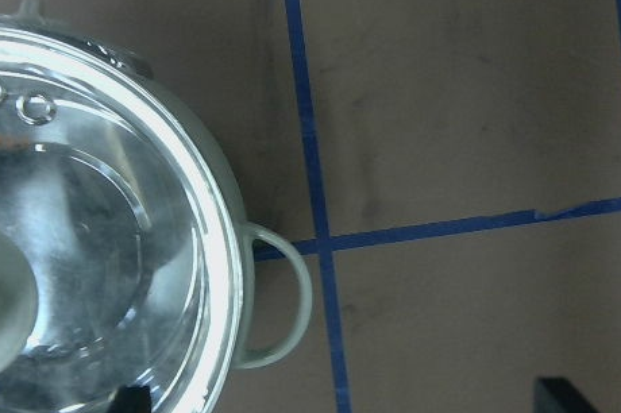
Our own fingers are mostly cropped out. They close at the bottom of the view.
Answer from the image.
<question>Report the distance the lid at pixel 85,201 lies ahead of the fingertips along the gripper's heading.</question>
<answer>18.6 centimetres.</answer>
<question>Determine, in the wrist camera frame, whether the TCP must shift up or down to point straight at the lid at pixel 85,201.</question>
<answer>Up.</answer>
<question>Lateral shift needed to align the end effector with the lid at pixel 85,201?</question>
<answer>Left 12.5 centimetres.</answer>
